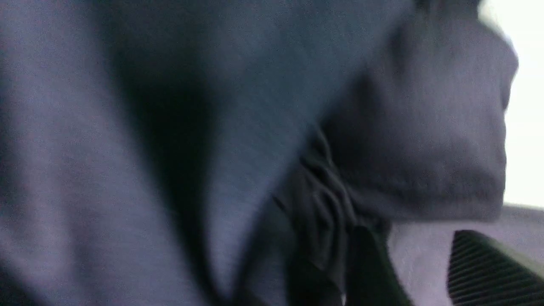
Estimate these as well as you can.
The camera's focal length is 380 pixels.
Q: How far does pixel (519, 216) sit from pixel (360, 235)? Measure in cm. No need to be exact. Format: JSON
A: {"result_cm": 13}
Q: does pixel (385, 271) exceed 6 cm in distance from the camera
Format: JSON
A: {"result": true}
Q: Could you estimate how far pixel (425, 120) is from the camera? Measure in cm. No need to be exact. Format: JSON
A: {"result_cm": 17}
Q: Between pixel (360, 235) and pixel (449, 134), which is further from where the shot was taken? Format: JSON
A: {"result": "pixel (449, 134)"}
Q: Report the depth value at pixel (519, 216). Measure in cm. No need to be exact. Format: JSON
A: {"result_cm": 19}
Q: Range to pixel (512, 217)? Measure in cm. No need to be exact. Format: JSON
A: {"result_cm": 19}
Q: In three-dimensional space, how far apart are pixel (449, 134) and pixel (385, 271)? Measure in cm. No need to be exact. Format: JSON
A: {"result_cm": 10}
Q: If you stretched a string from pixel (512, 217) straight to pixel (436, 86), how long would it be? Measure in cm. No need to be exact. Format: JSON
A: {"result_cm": 8}
